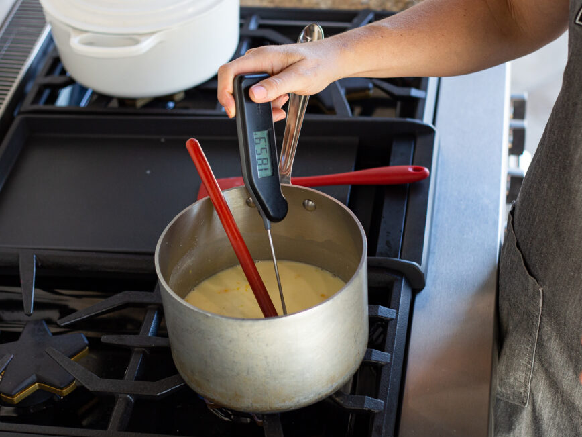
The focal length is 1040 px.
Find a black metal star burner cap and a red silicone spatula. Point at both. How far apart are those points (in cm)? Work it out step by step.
Black metal star burner cap: at (36, 362), depth: about 95.4 cm
Red silicone spatula: at (344, 178), depth: about 110.7 cm
Gap across the image: about 34.0 cm
Depth gap = 110.7 - 95.4 = 15.3 cm
Total distance = sqrt(gap across the image^2 + depth gap^2) = sqrt(34.0^2 + 15.3^2) = 37.3 cm
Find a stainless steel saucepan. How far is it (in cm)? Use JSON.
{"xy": [276, 340], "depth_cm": 80.9}
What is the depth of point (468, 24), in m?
1.024
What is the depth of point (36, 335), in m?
0.985
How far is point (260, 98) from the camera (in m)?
0.871
